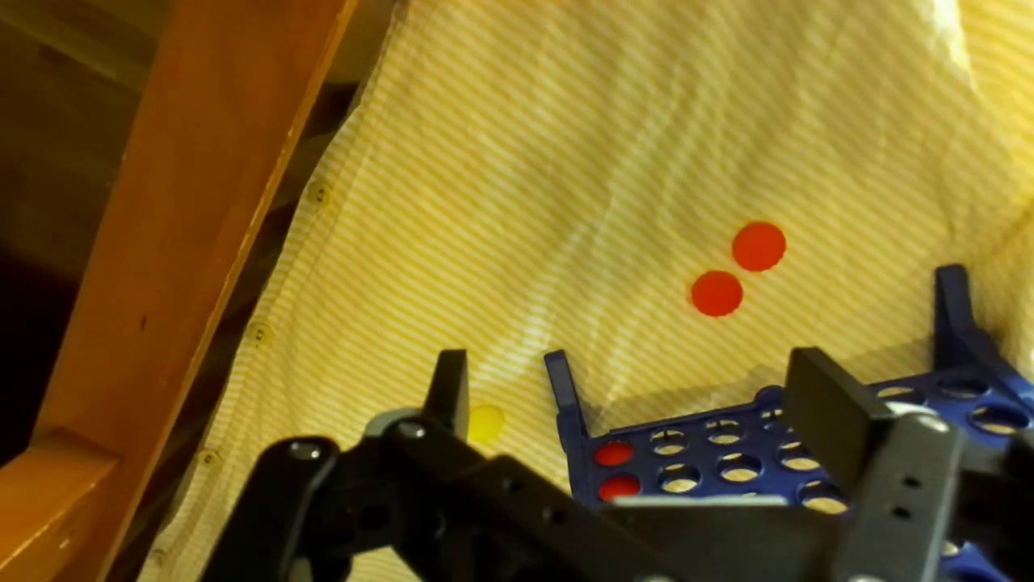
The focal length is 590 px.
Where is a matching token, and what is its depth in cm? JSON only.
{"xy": [759, 246], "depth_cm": 37.5}
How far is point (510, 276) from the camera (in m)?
0.39
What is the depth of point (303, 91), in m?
0.26
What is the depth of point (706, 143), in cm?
34.9
